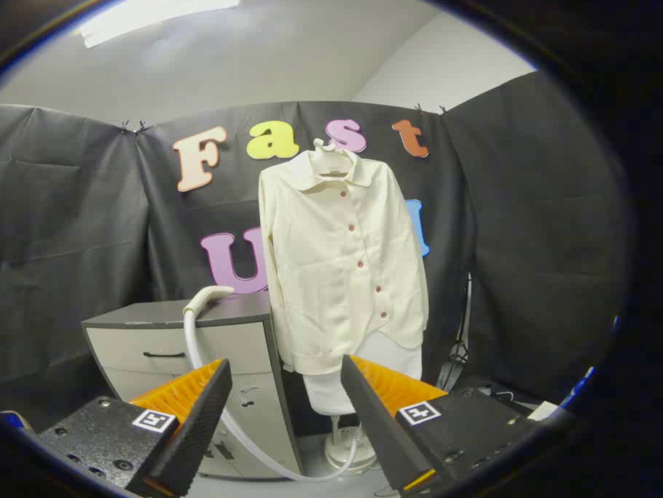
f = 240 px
[request] What's the z-distance of the cream button-up shirt at (343, 261) from the camera? Answer in mm. Just the number.
[reply] 573
[request] checking depth order, point (370, 324) or point (209, 220) nearer the camera?
[reply] point (370, 324)
[request] Checking: how far is the grey drawer cabinet at (233, 348) from my camera right now? Answer in mm. Just the number.
[reply] 445
[request] What's the z-distance of point (110, 222) from the camera? Answer in mm. Just the number.
[reply] 619
[request] I want to know how far point (306, 195) is from the camera. Answer in mm. Just the number.
[reply] 585
[request] Please give distance of point (209, 220) from the grey drawer cabinet at (233, 348). Answer in mm. Just the number.
[reply] 690
[request] Guess how far point (330, 332) is from the lens. Answer in mm. Just the number.
[reply] 534
